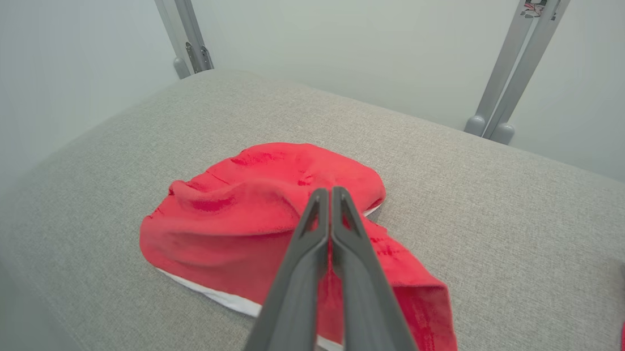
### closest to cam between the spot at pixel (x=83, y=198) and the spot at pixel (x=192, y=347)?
The spot at pixel (x=192, y=347)

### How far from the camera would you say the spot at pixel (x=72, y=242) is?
Around 0.337 m

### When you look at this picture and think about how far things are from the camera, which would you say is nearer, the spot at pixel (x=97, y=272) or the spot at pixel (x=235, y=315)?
The spot at pixel (x=235, y=315)

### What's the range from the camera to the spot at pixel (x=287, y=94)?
Around 0.527 m

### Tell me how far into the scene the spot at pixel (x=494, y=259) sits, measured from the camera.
Around 0.272 m

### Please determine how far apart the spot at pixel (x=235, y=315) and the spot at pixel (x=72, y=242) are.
Around 0.237 m

